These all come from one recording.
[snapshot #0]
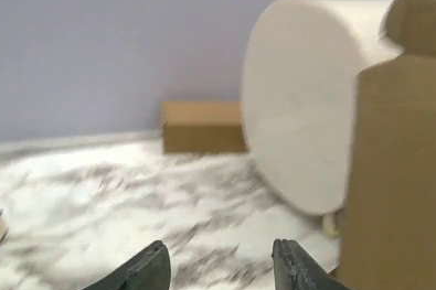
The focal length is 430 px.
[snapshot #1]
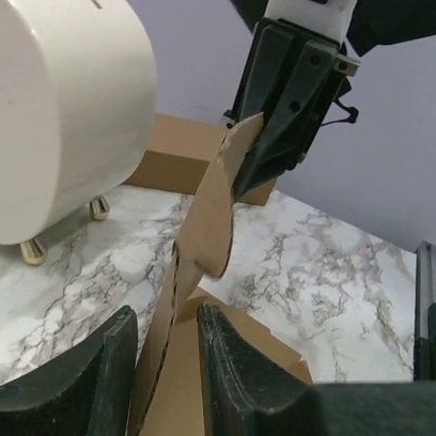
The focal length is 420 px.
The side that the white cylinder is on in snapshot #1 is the left.
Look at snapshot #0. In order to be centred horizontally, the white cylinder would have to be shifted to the left.
